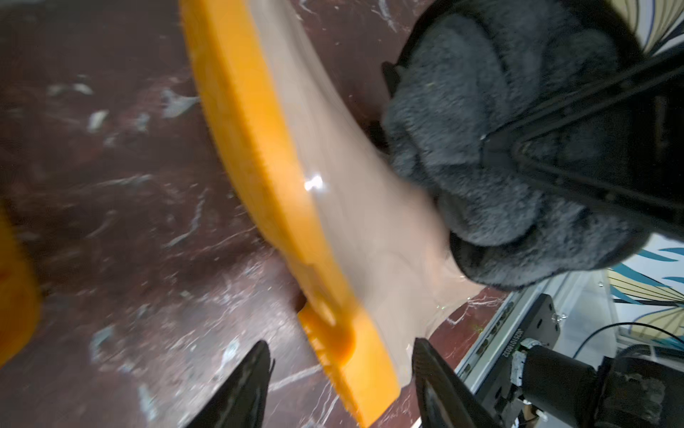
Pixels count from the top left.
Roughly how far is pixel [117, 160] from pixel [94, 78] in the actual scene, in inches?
Somewhere around 1.5 inches.
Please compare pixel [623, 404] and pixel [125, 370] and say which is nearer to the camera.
The closer one is pixel [125, 370].
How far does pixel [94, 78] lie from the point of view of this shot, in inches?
Around 4.7 inches.
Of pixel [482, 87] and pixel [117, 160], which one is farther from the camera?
Pixel [117, 160] is deeper.
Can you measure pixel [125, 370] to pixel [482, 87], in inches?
About 8.5 inches, straight-line.
